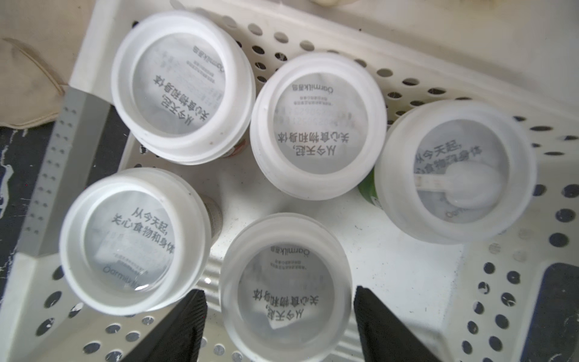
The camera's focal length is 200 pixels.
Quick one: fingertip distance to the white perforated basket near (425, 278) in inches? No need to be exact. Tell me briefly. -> That's about 6 in.
